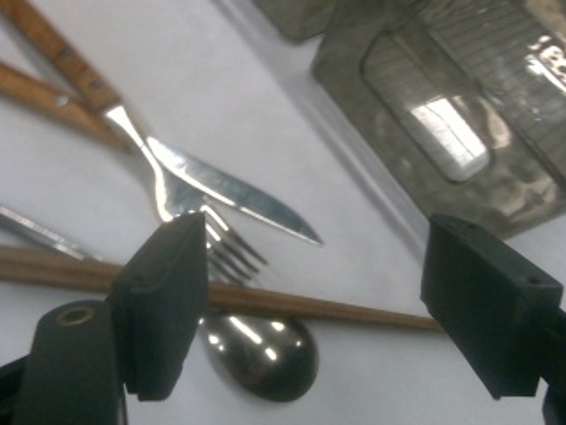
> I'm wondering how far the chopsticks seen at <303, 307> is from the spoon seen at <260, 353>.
0.028 m
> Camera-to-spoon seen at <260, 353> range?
0.164 m
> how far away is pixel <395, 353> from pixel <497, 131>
0.111 m
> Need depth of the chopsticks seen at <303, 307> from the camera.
0.176 m
